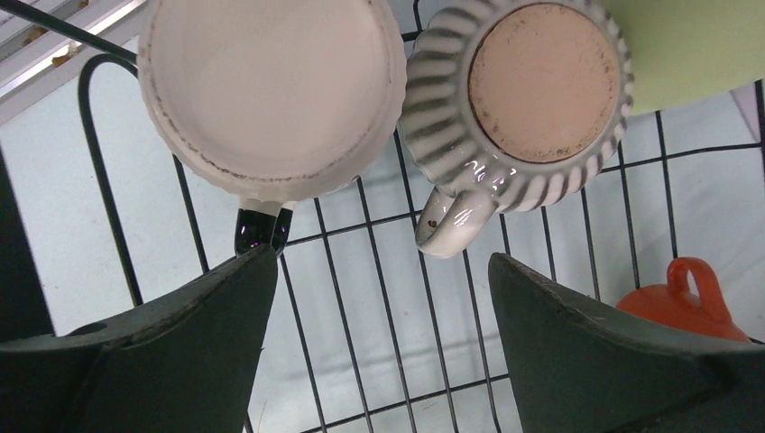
1. To bring the ribbed cup @ (522, 100) horizontally closer to the cream cup @ (270, 89), is moving it leftward in the image the wrong way?
no
2. When the wrist drifts right in the image from above the pale green cup @ (695, 46), is it going away from or toward the cream cup @ (270, 89)?
away from
3. Using pixel coordinates with the origin at the top-left corner, does the ribbed cup @ (522, 100) have a larger x value than the pale green cup @ (695, 46)?
no
